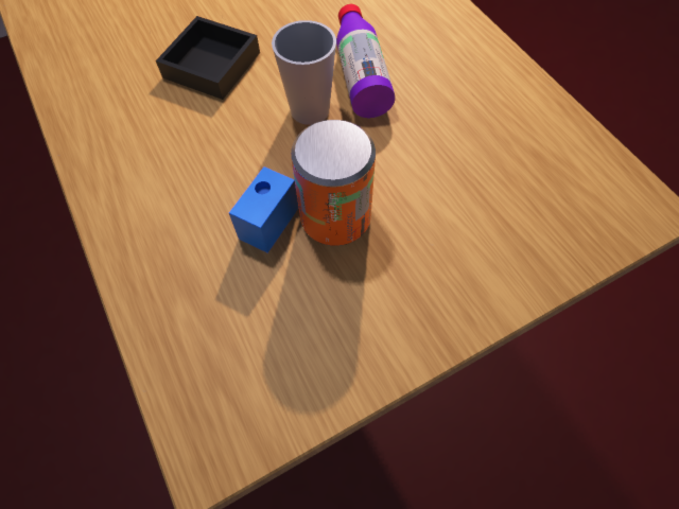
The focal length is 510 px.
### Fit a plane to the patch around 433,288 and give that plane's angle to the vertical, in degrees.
90°

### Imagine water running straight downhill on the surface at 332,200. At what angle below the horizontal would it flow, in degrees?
90°

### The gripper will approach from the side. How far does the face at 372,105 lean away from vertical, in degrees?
0°

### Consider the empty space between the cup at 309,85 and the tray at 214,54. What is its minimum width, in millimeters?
78 millimeters

